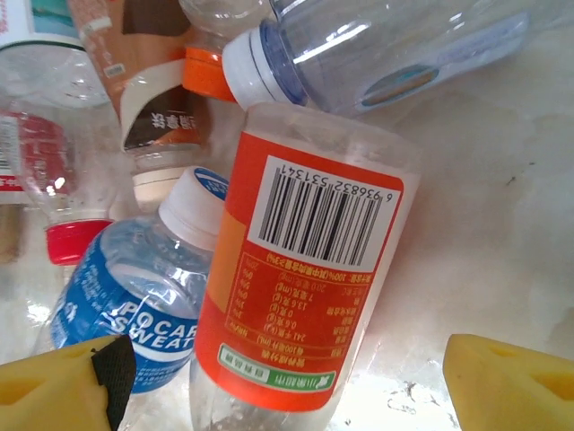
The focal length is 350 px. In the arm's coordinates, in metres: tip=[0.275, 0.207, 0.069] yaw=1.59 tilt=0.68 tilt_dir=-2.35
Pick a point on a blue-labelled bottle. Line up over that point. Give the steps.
Blue-labelled bottle: at (369, 58)
Going straight down, the gripper lands at: (298, 347)
Gap right in the picture ≈ 0.006 m
Gap up in the picture ≈ 0.101 m
Picture right, in the arm's axes = (cos(yaw), sin(yaw)) = (cos(1.59), sin(1.59)) = (-0.019, 1.000)
Picture up, in the arm's axes = (-sin(yaw), cos(yaw)) = (-1.000, -0.019)
Move = gap right × picture right + gap up × picture up = 0.006 × (-0.019, 1.000) + 0.101 × (-1.000, -0.019) = (-0.101, 0.004) m
Target = tip + move = (0.275, 0.207) + (-0.101, 0.004) = (0.174, 0.211) m
Distance to move = √((-0.101)² + 0.004²) = 0.101 m
Lined up already (within 0.02 m)? 0.101 ≥ 0.02, so no
